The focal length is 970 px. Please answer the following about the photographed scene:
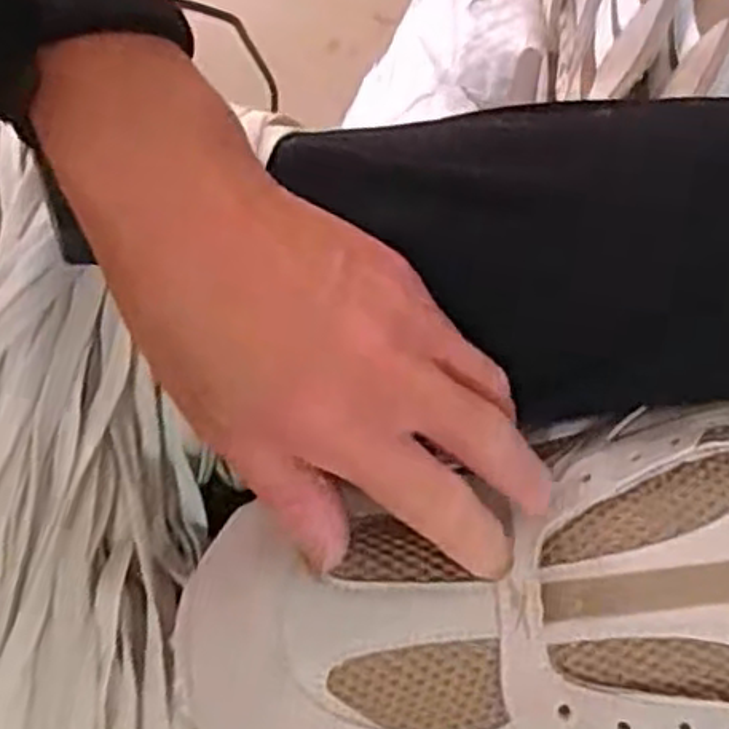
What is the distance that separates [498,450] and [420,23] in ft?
1.482

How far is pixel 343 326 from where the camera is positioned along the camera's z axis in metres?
0.242

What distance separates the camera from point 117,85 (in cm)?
24.6

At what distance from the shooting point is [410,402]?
250 millimetres

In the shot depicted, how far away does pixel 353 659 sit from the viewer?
27.2 centimetres

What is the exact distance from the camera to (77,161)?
0.819ft

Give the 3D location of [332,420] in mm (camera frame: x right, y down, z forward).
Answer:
(-7, 13, 247)

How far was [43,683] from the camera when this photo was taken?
0.946 ft

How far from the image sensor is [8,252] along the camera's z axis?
1.041ft

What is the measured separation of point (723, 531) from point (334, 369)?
0.124 meters

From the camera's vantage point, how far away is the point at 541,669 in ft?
0.916

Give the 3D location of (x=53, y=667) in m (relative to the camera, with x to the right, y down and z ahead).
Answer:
(-0.084, 0.082, 0.290)

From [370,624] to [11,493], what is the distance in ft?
0.372

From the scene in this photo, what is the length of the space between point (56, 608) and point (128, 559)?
2.5 centimetres

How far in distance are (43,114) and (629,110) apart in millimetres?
171

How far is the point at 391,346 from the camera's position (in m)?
0.245

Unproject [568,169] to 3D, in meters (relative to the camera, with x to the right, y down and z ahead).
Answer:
(0.062, -0.059, 0.284)
